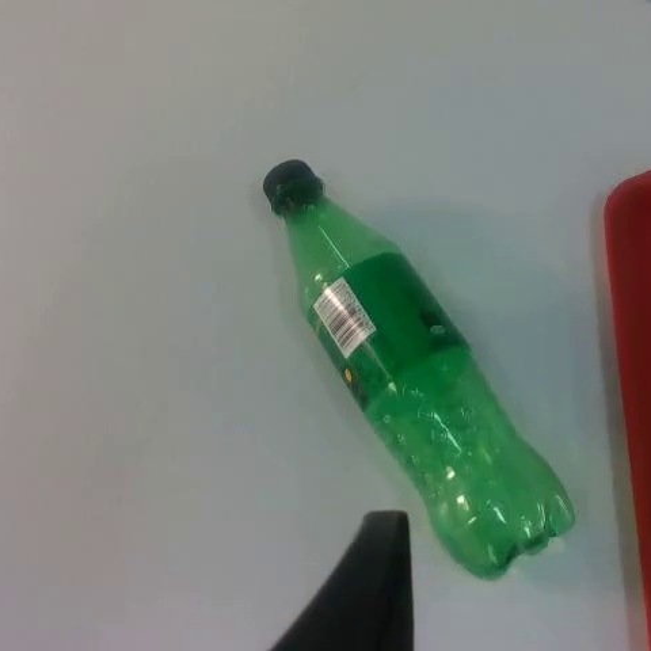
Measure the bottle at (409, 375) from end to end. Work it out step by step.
Actual size ~ 24.1 cm
Edge pixels: (272, 169), (528, 553)
Size in the image = sqrt((528 - 272)**2 + (553 - 169)**2) = 462 px
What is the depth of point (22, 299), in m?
0.44
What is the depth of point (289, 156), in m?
0.50
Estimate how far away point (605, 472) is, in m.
0.43
